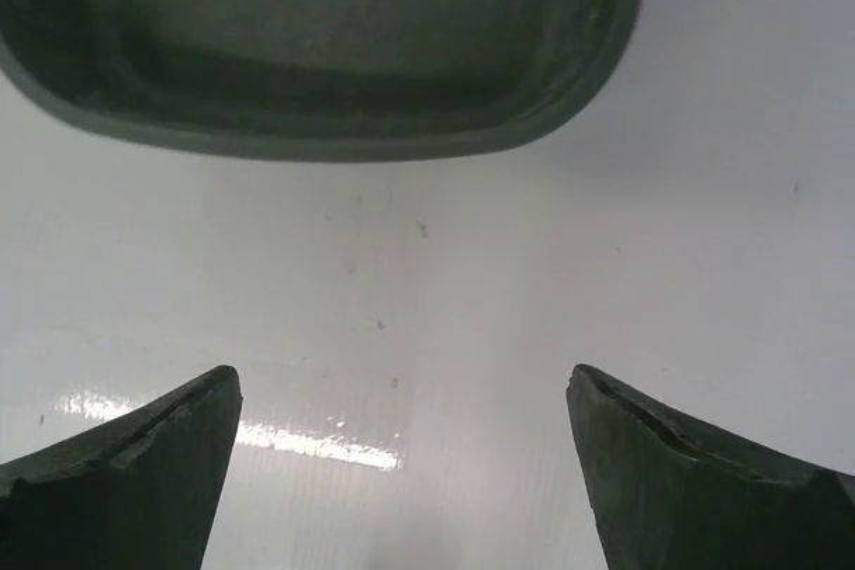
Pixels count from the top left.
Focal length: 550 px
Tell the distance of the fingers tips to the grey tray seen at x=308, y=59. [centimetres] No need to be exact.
approximately 18cm
